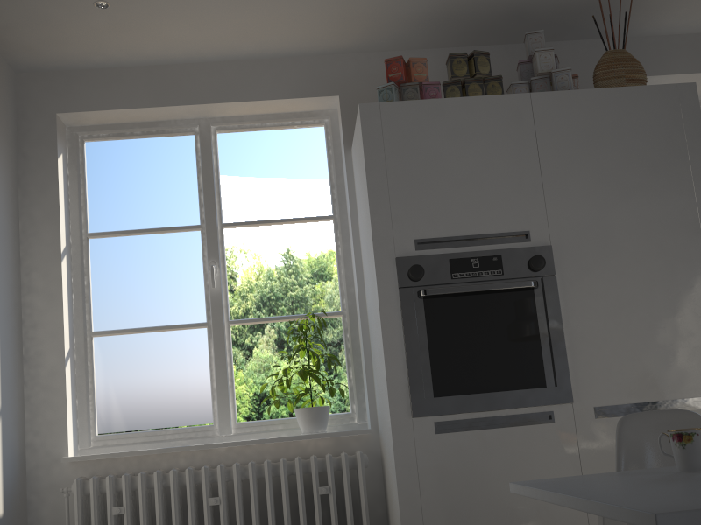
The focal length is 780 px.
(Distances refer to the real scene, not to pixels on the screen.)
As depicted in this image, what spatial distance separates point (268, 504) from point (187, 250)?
125cm

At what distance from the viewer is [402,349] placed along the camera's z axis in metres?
2.89

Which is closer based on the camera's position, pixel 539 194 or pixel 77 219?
pixel 539 194

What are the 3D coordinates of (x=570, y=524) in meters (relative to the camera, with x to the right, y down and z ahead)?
(0.80, 0.96, 2.78)

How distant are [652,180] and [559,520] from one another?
1373 millimetres

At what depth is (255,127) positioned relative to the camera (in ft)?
12.4

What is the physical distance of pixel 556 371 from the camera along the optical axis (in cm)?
289

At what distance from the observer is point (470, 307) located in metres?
2.94

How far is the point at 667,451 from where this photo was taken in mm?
2171

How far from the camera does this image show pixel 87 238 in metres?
3.61

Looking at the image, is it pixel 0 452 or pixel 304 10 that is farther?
pixel 304 10

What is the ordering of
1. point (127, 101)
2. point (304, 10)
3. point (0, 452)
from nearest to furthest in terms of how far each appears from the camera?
point (0, 452) → point (304, 10) → point (127, 101)

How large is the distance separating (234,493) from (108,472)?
0.54 meters

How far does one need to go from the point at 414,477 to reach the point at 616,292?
105 cm

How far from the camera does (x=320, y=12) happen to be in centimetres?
334

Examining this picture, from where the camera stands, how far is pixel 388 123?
3.09 meters

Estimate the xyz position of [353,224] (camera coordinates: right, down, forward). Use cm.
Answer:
(1, -17, 352)

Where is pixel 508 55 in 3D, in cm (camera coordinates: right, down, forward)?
(75, -98, 375)

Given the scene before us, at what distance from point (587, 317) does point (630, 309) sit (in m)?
0.17

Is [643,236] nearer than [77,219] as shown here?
Yes

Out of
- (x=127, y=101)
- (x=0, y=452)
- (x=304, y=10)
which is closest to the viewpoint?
(x=0, y=452)

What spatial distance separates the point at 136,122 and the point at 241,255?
27.9 ft

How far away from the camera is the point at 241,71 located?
12.0 ft
